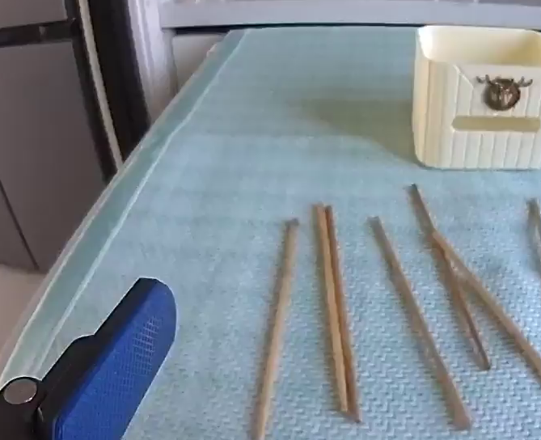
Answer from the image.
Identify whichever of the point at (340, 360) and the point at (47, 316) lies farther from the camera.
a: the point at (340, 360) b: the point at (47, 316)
b
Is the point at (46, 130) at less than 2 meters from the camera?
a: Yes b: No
a
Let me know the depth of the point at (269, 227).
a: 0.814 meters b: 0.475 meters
b
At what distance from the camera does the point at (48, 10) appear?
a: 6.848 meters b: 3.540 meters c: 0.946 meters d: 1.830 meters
c
